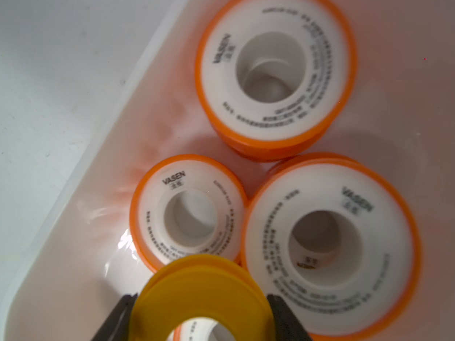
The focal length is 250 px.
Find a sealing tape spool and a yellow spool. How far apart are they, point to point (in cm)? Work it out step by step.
Sealing tape spool: at (276, 65), depth ~ 12.9 cm
Yellow spool: at (207, 287), depth ~ 8.2 cm
Difference in the image plane ~ 9.6 cm
Depth difference = 12.9 - 8.2 = 4.7 cm
Straight-line distance = sqrt(difference in the image plane**2 + depth difference**2) = sqrt(9.6**2 + 4.7**2) = 10.7 cm
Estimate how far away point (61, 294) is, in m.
0.133
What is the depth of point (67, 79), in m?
0.183
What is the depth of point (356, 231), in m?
0.107
